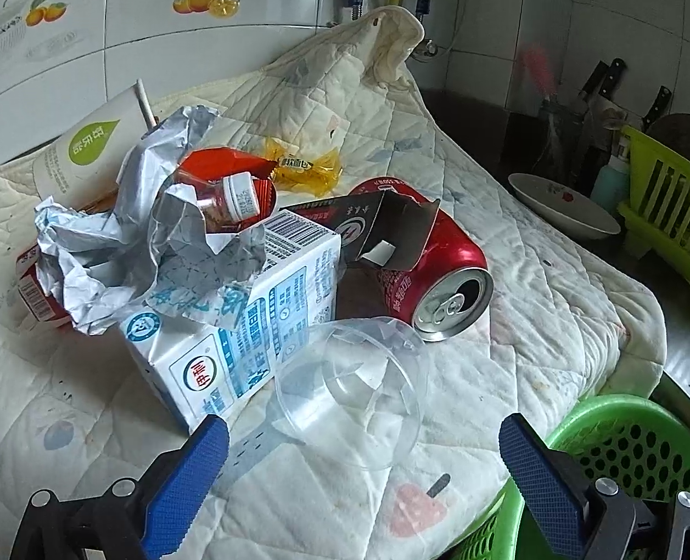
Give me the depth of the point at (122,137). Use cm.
The camera is 14.6 centimetres from the point at (122,137).

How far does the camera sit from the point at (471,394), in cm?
I'd estimate 16.7 centimetres.

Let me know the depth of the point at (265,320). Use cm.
Somewhere near 14.5 centimetres.

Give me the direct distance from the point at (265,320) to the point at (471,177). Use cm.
Around 36.6 centimetres.

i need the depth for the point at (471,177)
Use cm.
Somewhere near 41.0 centimetres.

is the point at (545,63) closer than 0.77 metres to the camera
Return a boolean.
true

